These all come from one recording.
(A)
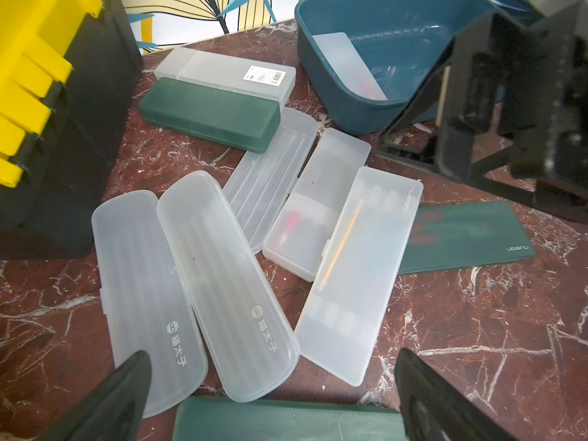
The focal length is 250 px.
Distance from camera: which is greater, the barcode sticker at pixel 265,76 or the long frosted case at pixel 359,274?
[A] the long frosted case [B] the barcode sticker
B
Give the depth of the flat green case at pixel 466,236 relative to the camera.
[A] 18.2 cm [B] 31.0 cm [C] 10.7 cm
B
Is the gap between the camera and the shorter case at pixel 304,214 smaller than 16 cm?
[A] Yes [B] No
B
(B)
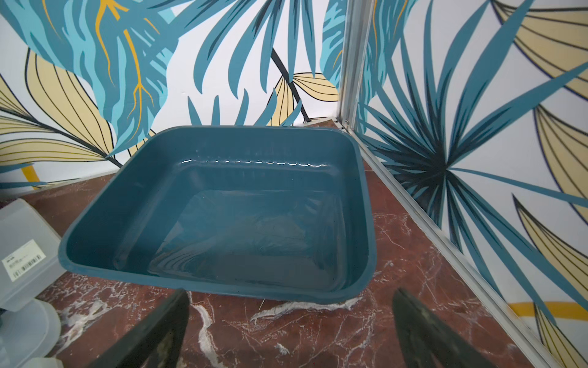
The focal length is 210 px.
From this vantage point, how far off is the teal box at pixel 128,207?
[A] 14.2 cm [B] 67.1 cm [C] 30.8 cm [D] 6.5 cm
C
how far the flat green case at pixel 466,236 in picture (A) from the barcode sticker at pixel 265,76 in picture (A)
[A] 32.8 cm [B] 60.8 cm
A
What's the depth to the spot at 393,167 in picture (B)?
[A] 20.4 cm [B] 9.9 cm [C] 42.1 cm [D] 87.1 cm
C
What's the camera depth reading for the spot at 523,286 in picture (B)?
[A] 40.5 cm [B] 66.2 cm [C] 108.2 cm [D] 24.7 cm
D
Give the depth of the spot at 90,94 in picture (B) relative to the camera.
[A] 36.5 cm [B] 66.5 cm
A
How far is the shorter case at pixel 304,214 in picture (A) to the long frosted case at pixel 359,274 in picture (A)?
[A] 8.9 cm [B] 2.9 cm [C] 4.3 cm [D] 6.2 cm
A
